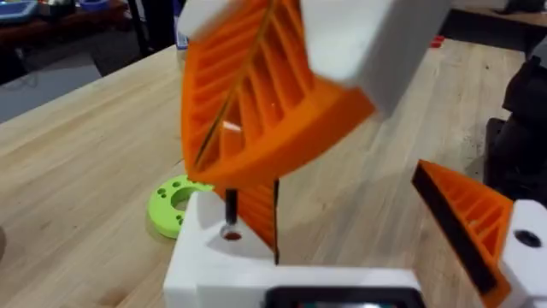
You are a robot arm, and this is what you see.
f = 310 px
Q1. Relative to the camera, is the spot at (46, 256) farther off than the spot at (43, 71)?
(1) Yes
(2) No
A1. 2

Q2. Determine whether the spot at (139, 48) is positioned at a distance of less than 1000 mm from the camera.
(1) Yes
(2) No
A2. 2

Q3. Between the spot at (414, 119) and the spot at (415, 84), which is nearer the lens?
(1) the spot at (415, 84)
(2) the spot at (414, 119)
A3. 2

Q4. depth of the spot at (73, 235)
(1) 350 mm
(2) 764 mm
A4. 1

